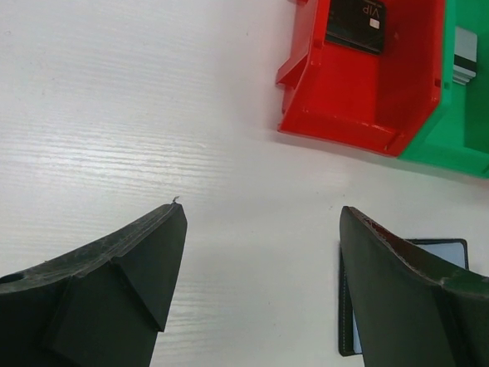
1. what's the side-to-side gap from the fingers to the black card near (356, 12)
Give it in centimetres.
Right by 8.7 cm
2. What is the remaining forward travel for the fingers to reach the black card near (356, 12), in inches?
About 10.8 in
